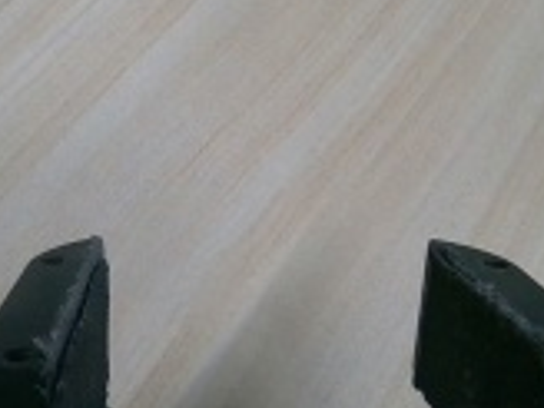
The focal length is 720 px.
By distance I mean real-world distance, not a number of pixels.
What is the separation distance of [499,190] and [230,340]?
0.072 m

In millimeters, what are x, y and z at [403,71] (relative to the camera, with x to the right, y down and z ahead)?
(31, -31, 178)

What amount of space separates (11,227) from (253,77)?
65mm

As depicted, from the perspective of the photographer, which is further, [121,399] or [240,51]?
[240,51]

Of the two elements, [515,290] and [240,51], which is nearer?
[515,290]

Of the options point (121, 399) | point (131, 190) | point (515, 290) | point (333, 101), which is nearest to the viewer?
point (515, 290)

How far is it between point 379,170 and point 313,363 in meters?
0.048

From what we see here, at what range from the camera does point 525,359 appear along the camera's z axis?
0.077 m

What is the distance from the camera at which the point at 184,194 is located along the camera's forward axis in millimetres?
149

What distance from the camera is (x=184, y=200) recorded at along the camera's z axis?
0.148m

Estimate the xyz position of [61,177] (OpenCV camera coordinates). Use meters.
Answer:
(-0.043, -0.005, 0.144)

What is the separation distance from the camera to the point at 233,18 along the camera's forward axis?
6.85 inches

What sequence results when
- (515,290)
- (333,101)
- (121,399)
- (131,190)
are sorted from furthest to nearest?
1. (333,101)
2. (131,190)
3. (121,399)
4. (515,290)

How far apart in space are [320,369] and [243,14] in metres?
0.087

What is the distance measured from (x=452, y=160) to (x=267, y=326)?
0.200 feet

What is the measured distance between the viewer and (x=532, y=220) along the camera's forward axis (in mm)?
165

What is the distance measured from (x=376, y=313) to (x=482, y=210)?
37mm

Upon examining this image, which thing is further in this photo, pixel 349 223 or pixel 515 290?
pixel 349 223

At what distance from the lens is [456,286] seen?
91mm

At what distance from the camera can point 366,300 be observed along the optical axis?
0.481 ft

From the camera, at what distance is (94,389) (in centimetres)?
8.9

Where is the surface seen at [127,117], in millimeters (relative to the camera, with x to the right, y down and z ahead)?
(-31, -18, 154)

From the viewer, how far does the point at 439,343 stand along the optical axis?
0.095m
